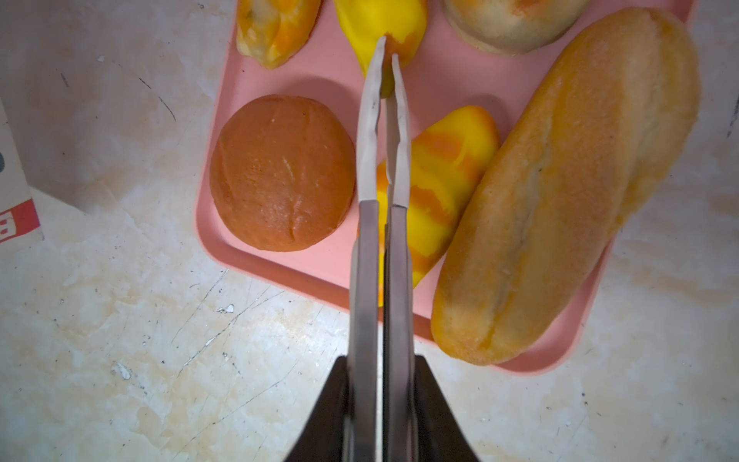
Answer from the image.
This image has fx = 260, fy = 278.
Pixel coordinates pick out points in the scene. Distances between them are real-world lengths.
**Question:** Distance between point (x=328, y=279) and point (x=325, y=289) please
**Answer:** 0.7 centimetres

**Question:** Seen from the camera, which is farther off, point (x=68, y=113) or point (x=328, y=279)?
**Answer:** point (x=68, y=113)

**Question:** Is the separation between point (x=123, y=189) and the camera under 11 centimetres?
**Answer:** no

